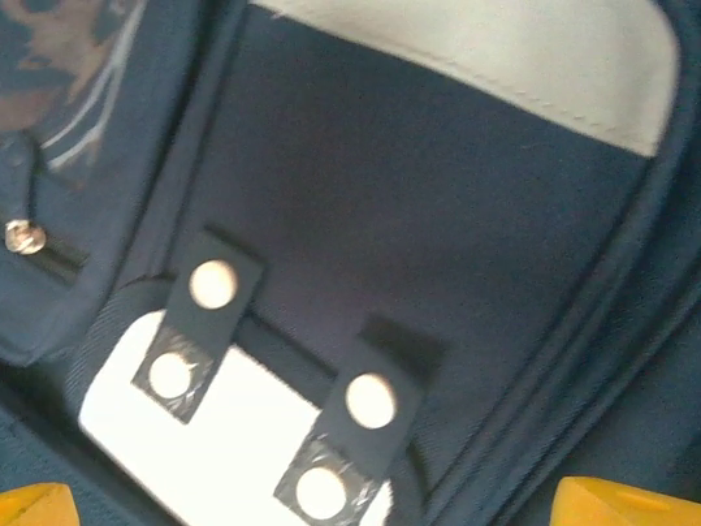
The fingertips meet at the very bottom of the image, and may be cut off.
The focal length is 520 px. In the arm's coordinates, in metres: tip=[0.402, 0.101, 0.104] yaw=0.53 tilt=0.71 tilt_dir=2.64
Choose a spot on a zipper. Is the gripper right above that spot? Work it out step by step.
Zipper: at (60, 259)
Spot straight below the gripper: (384, 467)
Gap right in the image ≈ -0.114 m
Gap up in the image ≈ 0.068 m
Image right, in the arm's axes = (cos(yaw), sin(yaw)) = (cos(0.53), sin(0.53)) = (0.863, 0.506)
Image up, in the arm's axes = (-sin(yaw), cos(yaw)) = (-0.506, 0.863)
Move = gap right · image right + gap up · image up = -0.114 · (0.863, 0.506) + 0.068 · (-0.506, 0.863) = (-0.133, 0.001) m
New position = tip + move = (0.402, 0.101) + (-0.133, 0.001) = (0.269, 0.102) m
Distance to move = √((-0.133)² + 0.001²) = 0.133 m
Lined up (within 0.02 m)? 0.133 ≥ 0.02, so no
